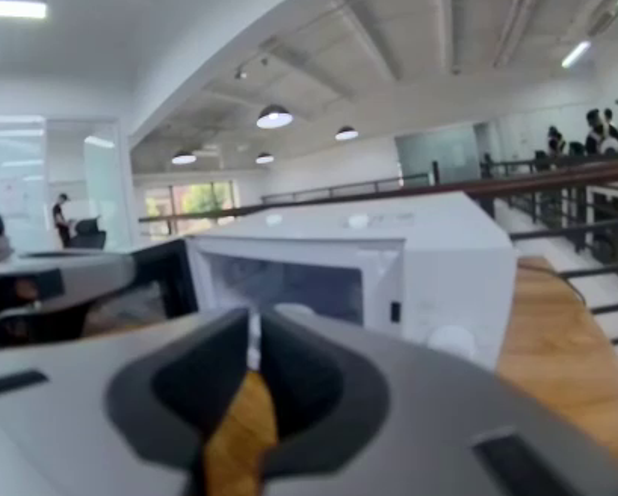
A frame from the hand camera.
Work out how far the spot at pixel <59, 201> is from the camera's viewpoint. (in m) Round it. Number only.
1.85
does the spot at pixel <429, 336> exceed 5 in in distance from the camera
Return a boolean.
true
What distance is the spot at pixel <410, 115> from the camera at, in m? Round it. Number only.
4.36
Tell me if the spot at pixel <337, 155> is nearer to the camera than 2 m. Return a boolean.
false
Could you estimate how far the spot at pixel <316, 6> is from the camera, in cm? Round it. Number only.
88
